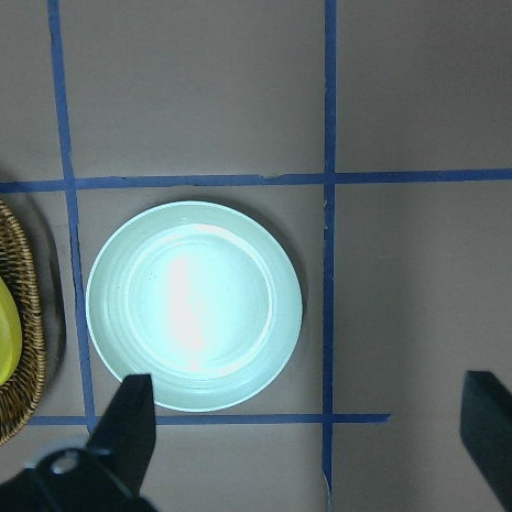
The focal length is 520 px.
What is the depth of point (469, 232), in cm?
47.6
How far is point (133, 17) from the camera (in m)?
0.44
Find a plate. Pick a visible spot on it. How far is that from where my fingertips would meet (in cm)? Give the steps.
Where the fingertips would meet: pixel (307, 387), depth: about 15.9 cm
Plate: pixel (193, 302), depth: about 48.5 cm
Forward = object depth - fingertip depth = 48.5 - 15.9 = 32.6 cm
Right of the fingertips: about -8.4 cm
Down from the fingertips: about -0.1 cm
Straight-line distance = sqrt(forward^2 + right^2 + down^2) = sqrt(32.6^2 + (-8.4)^2 + (-0.1)^2) = 33.7 cm
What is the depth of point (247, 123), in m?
0.46
